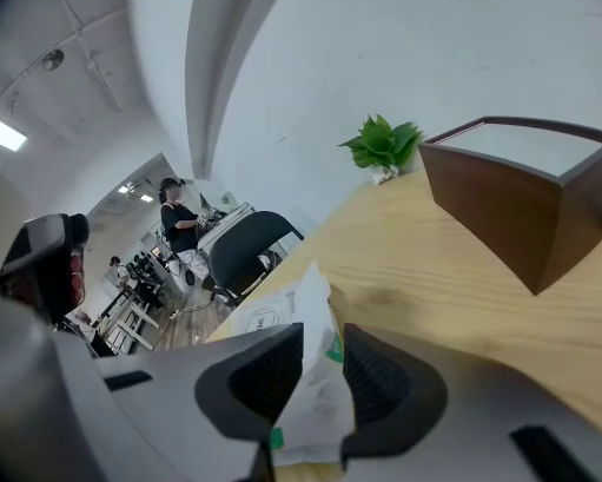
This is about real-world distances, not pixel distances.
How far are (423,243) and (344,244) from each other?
0.136 meters

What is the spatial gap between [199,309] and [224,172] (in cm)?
208.4

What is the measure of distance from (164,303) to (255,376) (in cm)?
524.3

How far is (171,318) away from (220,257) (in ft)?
10.913

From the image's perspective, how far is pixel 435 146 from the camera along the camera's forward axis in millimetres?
159

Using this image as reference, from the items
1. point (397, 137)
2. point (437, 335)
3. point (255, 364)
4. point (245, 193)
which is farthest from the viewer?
point (245, 193)

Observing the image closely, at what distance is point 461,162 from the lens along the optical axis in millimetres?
123

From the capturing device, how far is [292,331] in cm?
9.9

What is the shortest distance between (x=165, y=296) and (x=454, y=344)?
5.551 m

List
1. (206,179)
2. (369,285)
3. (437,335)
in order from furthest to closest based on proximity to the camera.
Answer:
(206,179), (369,285), (437,335)

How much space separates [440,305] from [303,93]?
2.035 ft

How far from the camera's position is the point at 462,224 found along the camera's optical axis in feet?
0.563

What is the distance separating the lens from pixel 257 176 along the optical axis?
1127mm

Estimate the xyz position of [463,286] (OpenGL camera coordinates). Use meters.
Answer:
(0.151, -0.045, -0.124)

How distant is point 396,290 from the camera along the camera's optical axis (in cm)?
17.3

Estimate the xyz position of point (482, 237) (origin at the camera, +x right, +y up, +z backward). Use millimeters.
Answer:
(194, 3, -135)

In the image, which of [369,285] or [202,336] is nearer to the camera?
[369,285]

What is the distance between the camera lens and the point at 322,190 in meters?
0.729

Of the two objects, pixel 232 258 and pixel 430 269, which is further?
pixel 232 258

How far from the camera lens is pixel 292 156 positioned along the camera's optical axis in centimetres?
71.3

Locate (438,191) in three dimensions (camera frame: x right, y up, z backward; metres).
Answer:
(0.193, 0.071, -0.202)

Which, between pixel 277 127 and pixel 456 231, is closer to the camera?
pixel 456 231

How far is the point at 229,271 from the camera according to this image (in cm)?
80.8
